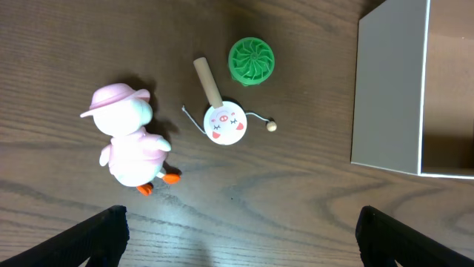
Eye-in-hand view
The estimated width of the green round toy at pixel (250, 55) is 5.1 cm.
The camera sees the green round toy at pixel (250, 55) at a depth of 26.0 cm.
